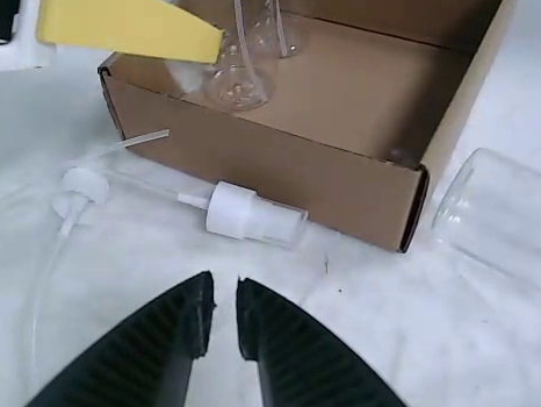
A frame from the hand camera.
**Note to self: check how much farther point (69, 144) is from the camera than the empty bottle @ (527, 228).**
48 millimeters

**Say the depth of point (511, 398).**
193 millimeters

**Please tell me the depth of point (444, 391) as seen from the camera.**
195 millimeters

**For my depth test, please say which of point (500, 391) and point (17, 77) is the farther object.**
point (17, 77)

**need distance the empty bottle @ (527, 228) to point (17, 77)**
299 millimeters

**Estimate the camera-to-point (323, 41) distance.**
334 millimeters

